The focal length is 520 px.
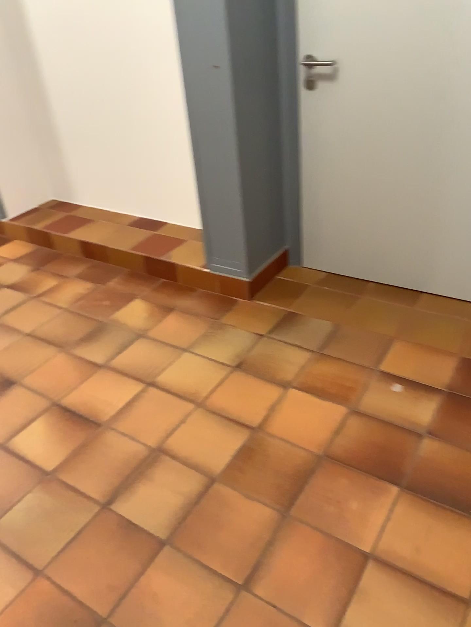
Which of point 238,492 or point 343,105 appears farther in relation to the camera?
point 343,105

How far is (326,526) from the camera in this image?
4.85 ft

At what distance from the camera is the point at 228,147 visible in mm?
2176

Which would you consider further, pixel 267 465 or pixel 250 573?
pixel 267 465

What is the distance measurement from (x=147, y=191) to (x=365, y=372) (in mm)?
1766

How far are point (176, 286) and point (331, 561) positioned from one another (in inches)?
63.9

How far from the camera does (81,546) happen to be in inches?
58.8

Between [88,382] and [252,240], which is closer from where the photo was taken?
[88,382]

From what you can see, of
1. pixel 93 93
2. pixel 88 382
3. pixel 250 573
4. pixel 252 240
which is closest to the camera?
pixel 250 573

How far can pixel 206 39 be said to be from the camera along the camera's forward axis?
200cm

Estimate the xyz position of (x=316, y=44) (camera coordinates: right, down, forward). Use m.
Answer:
(0.34, -1.09, 2.16)

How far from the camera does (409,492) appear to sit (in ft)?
5.09

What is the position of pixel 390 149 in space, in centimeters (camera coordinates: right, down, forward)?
(66, -67, 221)

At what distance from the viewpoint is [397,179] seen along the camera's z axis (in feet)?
7.40

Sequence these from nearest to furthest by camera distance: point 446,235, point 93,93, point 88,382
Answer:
point 88,382 → point 446,235 → point 93,93

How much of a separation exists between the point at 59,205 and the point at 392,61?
2.36 meters

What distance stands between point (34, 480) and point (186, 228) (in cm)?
170

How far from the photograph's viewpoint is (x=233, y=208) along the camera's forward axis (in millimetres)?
2322

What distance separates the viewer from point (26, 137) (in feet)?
11.2

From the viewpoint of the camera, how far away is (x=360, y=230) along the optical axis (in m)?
2.48

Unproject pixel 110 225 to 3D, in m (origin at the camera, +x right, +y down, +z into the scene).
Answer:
(-0.75, -0.50, 3.18)

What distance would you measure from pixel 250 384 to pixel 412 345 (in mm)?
695

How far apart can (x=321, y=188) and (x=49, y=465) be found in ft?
5.50
